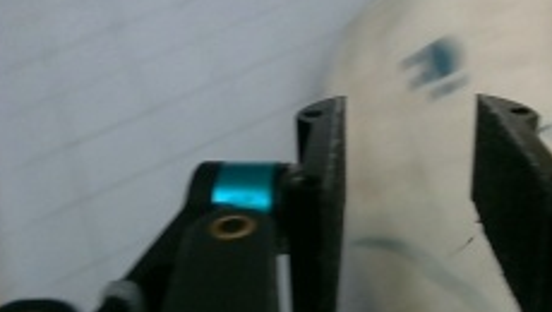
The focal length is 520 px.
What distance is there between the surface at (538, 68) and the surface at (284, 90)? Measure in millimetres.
78 mm
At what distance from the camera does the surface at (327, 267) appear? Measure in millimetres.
79 mm
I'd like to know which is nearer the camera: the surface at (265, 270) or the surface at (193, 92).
The surface at (265, 270)
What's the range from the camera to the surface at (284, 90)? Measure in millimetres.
160 mm
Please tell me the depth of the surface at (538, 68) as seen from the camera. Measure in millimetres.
148 mm
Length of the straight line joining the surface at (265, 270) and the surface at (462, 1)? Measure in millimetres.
136 mm
